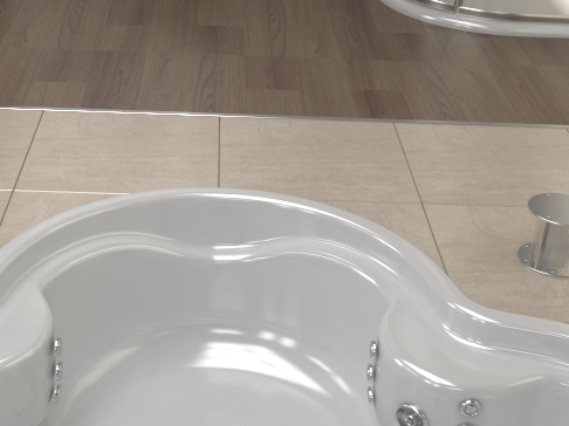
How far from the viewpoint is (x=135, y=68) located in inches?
128

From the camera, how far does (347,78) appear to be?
3281 millimetres

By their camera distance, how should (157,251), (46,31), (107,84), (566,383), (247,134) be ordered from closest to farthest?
(566,383) → (157,251) → (247,134) → (107,84) → (46,31)

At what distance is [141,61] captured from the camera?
3.31 m

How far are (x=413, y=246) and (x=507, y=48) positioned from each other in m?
1.51

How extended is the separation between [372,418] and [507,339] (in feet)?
1.38

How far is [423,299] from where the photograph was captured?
2262mm

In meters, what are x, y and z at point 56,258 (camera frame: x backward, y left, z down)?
(-2.33, 0.52, 0.10)

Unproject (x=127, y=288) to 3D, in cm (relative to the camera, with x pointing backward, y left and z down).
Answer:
(-248, 38, 18)

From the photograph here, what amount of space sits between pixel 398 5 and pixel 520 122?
103 cm

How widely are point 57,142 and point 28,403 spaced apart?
896 millimetres

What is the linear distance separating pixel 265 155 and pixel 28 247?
0.76 metres

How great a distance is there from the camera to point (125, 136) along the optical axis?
110 inches

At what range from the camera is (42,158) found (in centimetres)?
265

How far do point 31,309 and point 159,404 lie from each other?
0.45 metres

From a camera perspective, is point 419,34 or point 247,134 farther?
point 419,34

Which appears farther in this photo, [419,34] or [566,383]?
[419,34]

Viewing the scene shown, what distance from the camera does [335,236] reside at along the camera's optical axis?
246cm

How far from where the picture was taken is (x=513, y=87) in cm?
330

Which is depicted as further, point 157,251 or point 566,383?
point 157,251

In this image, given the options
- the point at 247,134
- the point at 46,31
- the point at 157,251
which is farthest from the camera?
the point at 46,31

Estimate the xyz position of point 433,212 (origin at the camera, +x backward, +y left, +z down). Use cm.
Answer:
(-253, -36, 0)

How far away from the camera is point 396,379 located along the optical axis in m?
2.10
